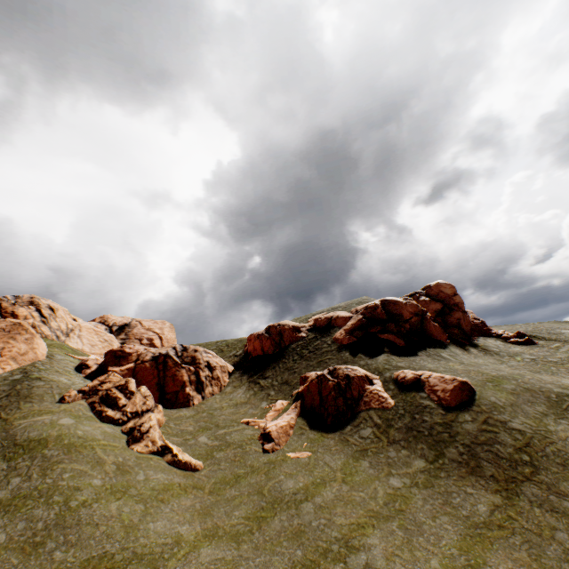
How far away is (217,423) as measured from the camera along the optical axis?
72.7ft

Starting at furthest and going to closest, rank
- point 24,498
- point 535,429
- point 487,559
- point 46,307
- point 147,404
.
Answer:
1. point 46,307
2. point 147,404
3. point 535,429
4. point 24,498
5. point 487,559

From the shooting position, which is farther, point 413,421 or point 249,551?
point 413,421

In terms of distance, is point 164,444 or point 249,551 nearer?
point 249,551

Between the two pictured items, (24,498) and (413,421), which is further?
(413,421)

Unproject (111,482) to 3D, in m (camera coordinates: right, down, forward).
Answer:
(-8.24, 9.42, 13.55)

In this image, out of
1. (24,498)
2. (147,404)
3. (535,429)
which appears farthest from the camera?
(147,404)

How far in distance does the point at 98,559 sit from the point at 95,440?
6781 mm

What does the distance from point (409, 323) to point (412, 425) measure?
13173mm

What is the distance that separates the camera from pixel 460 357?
1071 inches

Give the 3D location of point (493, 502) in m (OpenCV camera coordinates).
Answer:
(9.27, 9.67, 12.60)

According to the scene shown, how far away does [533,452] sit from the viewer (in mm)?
14492

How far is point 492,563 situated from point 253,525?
9.15 m

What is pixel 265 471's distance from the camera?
1619 cm

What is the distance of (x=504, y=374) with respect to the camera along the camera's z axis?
72.7 feet

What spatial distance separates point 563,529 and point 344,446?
969 centimetres

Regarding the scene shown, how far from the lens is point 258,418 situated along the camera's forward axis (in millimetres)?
22875

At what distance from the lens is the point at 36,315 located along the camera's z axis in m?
44.4

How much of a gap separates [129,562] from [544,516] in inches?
644

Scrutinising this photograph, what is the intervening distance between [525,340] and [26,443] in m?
45.6

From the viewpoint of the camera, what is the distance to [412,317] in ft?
96.3

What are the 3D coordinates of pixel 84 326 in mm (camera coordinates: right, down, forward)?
(-35631, 7505, 50562)

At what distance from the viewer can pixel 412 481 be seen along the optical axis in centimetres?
1441
